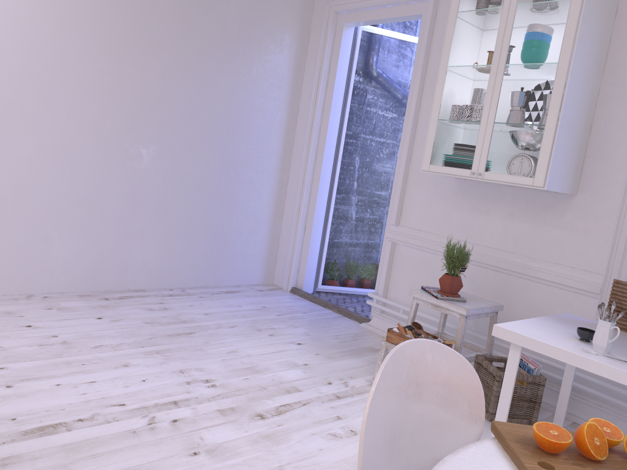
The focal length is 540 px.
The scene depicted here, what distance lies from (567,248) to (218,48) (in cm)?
296

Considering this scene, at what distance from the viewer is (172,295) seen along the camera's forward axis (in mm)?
4263

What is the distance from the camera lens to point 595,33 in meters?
2.86

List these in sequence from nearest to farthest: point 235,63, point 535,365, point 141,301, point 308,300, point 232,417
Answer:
point 232,417 < point 535,365 < point 141,301 < point 235,63 < point 308,300

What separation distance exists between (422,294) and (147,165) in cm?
229

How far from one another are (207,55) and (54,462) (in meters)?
3.21

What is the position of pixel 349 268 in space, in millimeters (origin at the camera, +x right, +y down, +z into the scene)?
(338, 314, 5116)

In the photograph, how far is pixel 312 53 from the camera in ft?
15.9

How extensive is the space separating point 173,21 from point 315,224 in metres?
2.00

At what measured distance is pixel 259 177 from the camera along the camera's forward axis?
4812mm

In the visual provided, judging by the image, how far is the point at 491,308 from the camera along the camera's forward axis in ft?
10.3

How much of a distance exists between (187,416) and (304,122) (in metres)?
3.11

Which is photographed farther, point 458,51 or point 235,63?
point 235,63

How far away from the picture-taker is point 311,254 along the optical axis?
16.1 feet

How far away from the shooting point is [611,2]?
2.91 m

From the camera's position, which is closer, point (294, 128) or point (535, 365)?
point (535, 365)

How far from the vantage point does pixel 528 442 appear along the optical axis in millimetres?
1209

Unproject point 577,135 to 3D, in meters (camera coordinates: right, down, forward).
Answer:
(1.44, -0.54, 2.97)

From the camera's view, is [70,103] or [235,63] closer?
[70,103]

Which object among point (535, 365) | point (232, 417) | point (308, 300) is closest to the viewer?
point (232, 417)

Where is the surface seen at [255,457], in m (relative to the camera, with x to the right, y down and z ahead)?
(-0.23, 0.89, 2.17)

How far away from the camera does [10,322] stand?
3178 millimetres

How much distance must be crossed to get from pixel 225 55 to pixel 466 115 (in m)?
2.11
